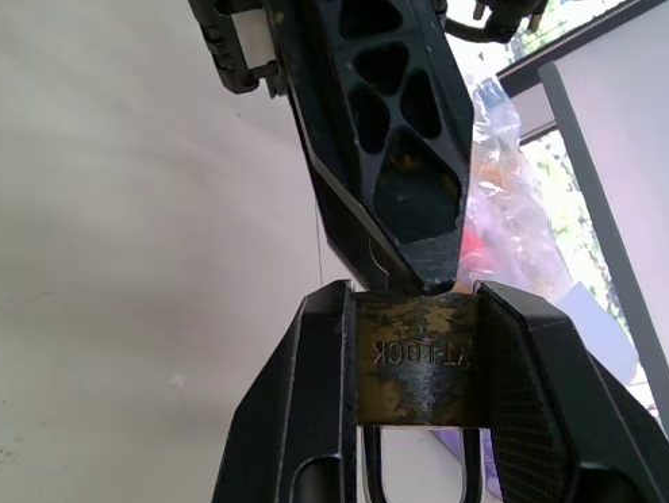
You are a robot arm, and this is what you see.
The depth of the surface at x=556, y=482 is 0.060 m.
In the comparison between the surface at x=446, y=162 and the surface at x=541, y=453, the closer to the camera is the surface at x=541, y=453.
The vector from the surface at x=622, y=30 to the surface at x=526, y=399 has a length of 0.867 m.
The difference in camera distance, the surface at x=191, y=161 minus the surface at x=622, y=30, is -0.489 m.
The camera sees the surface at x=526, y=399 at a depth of 0.068 m.
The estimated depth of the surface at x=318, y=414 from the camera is 0.063 m.
